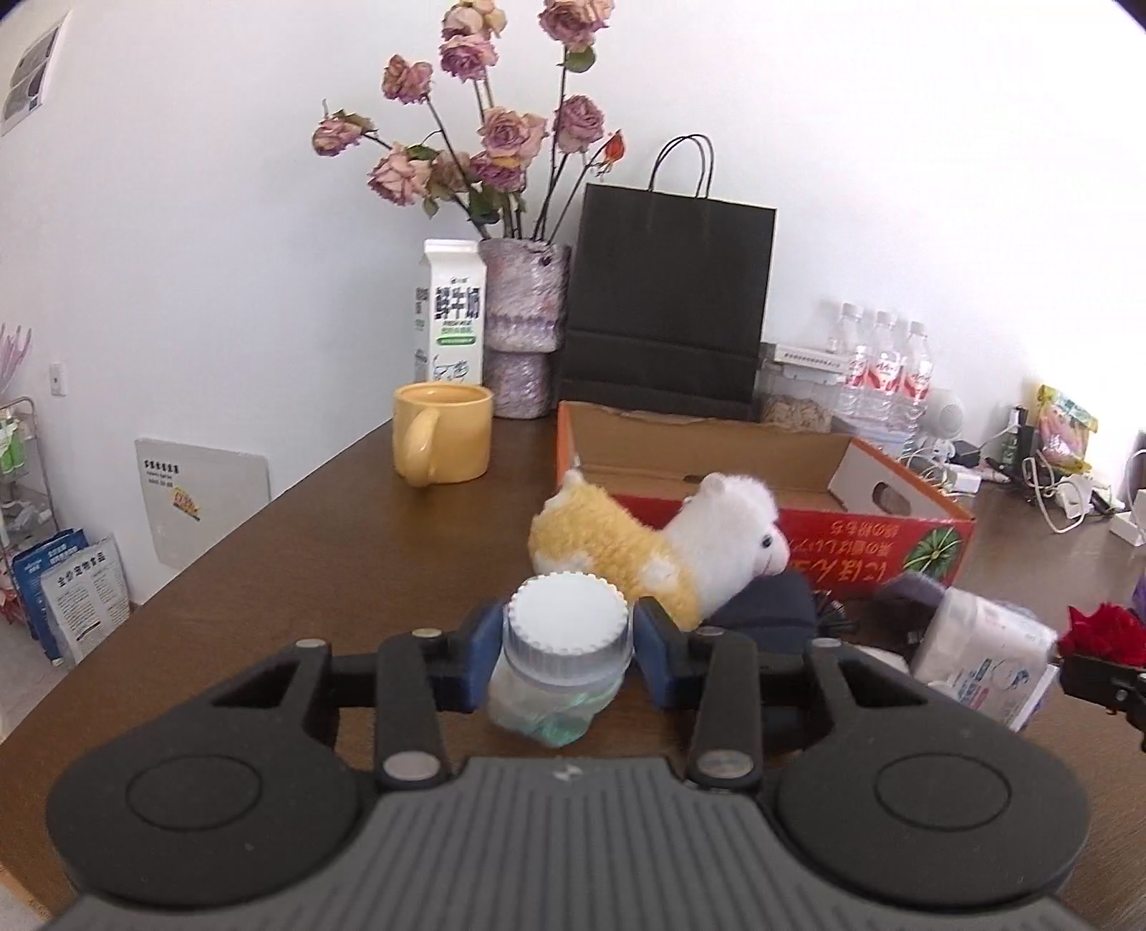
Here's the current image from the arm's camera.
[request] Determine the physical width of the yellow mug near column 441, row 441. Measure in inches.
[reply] Around 3.7 in across.
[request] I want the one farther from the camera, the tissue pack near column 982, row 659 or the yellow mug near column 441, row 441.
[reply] That would be the yellow mug.
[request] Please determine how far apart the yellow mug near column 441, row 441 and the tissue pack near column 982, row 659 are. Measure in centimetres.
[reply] ~44.5 cm
